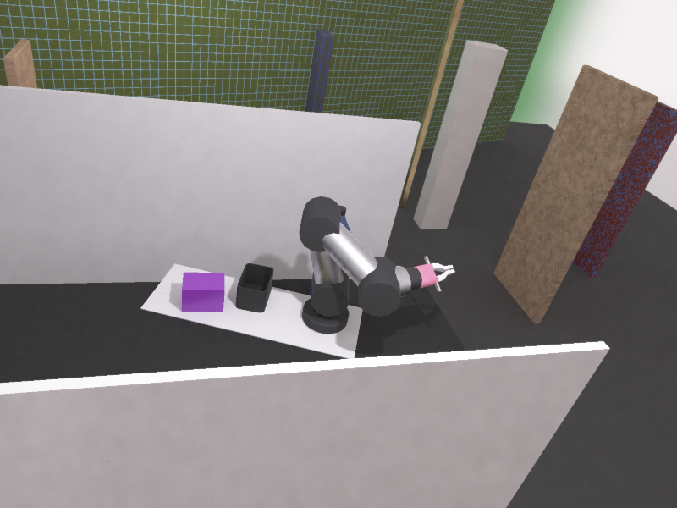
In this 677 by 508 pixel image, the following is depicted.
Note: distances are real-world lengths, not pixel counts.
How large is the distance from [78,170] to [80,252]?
0.312m

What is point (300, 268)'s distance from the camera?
80.00 inches

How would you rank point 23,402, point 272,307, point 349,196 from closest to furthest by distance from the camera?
point 23,402
point 272,307
point 349,196

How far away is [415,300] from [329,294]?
396mm

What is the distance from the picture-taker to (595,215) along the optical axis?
2657 mm

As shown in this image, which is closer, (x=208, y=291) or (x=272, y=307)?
(x=208, y=291)

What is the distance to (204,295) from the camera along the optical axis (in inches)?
55.08

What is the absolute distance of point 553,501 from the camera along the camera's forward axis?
208.6 centimetres

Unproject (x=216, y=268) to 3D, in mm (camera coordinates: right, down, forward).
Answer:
(-463, 56, 1928)

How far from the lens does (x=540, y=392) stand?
41.17 inches

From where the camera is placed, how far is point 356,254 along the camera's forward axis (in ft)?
4.112

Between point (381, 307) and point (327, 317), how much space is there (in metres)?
0.254

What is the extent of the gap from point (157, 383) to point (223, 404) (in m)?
0.116

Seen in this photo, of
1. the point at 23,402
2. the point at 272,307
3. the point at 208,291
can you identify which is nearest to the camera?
the point at 23,402

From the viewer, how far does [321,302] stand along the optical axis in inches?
54.86

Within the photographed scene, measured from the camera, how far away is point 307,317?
1.441 m

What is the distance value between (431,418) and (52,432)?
65.6cm

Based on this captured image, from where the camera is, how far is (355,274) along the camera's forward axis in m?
1.251

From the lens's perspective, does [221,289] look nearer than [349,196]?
Yes

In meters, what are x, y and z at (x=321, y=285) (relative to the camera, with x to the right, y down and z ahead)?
(-0.047, 0.086, 1.378)

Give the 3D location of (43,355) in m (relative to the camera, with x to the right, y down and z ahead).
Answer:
(-0.704, 0.241, 1.214)

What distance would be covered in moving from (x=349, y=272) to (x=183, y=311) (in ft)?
1.628

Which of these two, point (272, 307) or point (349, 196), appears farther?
point (349, 196)
